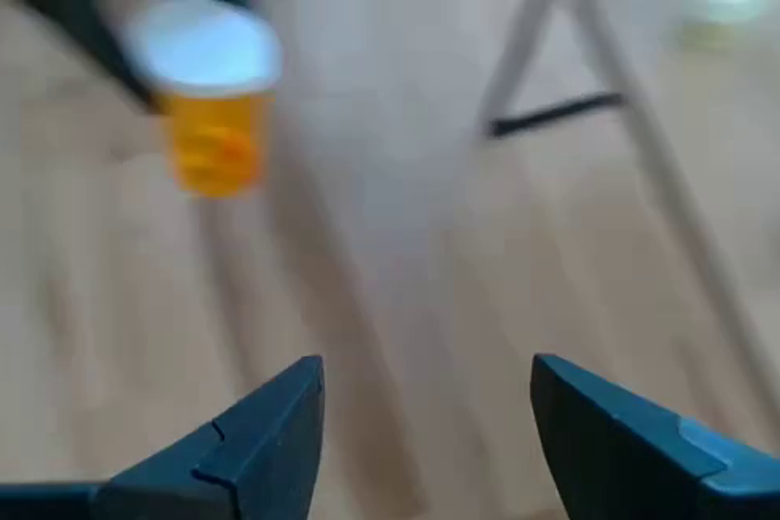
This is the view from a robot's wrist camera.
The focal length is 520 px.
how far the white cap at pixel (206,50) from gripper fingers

139 millimeters

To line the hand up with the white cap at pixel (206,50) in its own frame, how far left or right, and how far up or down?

left 73 millimeters and up 70 millimeters

